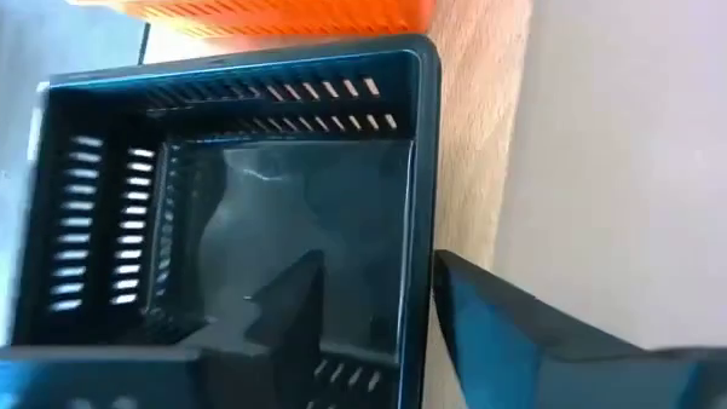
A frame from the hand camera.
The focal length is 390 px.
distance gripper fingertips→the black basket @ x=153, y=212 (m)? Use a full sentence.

From the end effector fingertips to the black basket @ x=153, y=212 it is 0.126 m.

